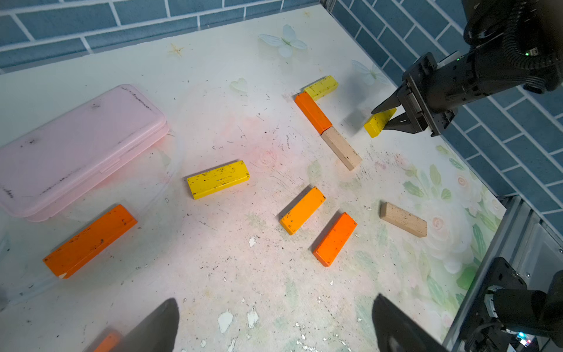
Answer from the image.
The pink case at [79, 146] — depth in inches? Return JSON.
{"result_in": 9.8}
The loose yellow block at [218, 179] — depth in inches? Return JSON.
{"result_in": 11.7}
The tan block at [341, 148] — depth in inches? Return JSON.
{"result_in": 14.8}
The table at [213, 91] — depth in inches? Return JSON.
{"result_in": 14.3}
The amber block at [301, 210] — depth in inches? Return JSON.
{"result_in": 12.4}
